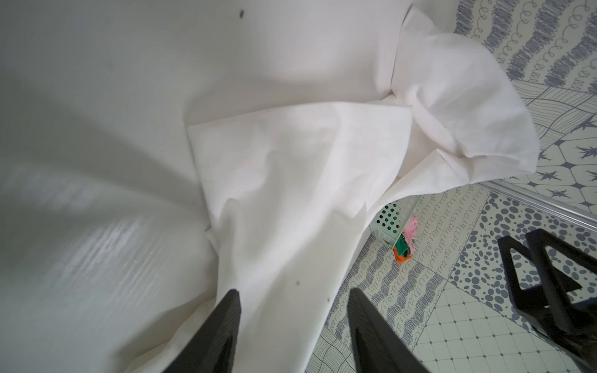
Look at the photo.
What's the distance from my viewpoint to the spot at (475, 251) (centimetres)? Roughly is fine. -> 65
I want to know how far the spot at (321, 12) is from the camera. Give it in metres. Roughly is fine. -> 0.11
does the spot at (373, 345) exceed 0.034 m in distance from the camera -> yes
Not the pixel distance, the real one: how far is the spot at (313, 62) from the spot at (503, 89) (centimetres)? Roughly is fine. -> 16
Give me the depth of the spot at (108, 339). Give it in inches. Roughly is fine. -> 4
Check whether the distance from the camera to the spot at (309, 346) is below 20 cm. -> yes
